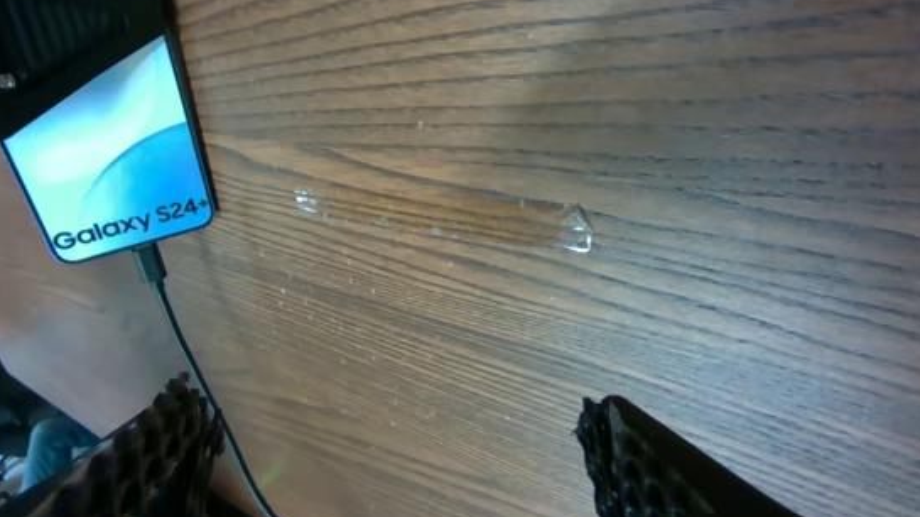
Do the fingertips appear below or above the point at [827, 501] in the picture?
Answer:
Above.
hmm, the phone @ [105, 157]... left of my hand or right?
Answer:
Left.
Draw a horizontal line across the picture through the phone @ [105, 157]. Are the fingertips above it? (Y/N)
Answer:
N.
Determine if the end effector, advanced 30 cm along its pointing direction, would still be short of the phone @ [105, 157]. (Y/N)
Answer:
N.
